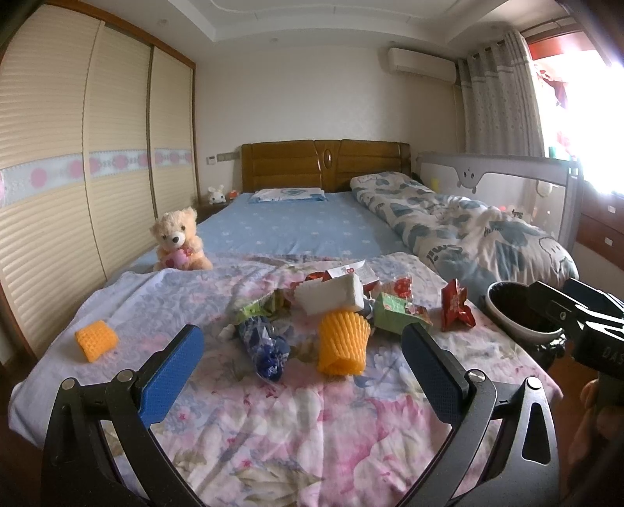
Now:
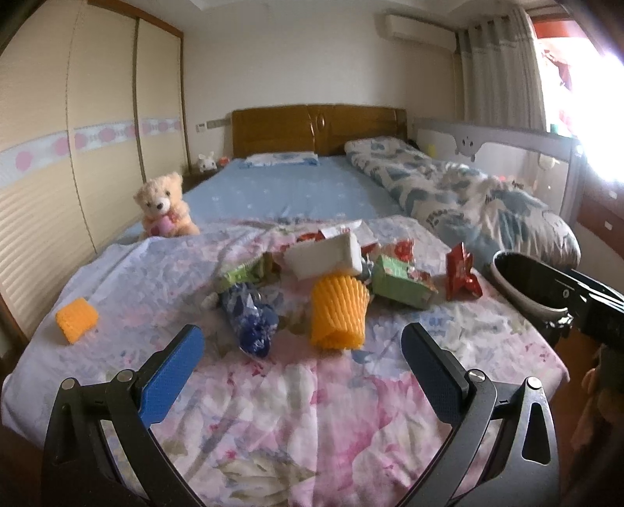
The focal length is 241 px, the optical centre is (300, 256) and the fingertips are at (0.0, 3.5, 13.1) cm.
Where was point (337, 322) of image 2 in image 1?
[341, 352]
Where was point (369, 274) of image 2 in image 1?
[371, 310]
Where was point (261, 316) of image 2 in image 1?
[274, 345]
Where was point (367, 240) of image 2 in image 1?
[369, 278]
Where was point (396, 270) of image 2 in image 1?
[394, 306]
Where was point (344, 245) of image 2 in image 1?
[348, 285]
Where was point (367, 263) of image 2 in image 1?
[369, 300]
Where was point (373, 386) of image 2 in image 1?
[372, 406]
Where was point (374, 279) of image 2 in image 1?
[375, 314]
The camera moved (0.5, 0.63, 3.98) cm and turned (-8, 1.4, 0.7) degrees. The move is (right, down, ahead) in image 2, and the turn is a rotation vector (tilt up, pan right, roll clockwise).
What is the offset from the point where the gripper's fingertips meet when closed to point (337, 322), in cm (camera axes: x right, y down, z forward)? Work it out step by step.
Same point in image 1: (341, 352)
Lens distortion: small
With the camera's turn undone = (341, 352) rotated by (8, -1.4, -0.7) degrees = (334, 314)
Parallax in y = 314 - 322 = -8 px, too small to triangulate
Estimated depth ~ 22.3 cm
Right of the camera ~ 3.5 cm
Down from the camera ~ 6.3 cm
From the fingertips = (right, down, depth) - fingertips = (3.5, 6.3, 22.3) - (0.0, 3.5, 13.1) = (3.5, 2.8, 9.2) cm
Would closing now pinch that exact spot? no
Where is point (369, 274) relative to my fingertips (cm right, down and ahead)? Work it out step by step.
Same point in image 1: (371, 310)
Lens distortion: small
With the camera's turn undone = (371, 310) rotated by (8, -1.4, -0.7) degrees = (364, 274)
Parallax in x = 364 - 369 = -5 px, too small to triangulate
Estimated depth ~ 28.4 cm
Right of the camera ~ 8.4 cm
Down from the camera ~ 2.2 cm
From the fingertips = (right, down, depth) - fingertips = (8.4, 2.2, 28.4) - (0.0, 3.5, 13.1) = (8.4, -1.3, 15.3) cm
Would closing now pinch that exact spot? no
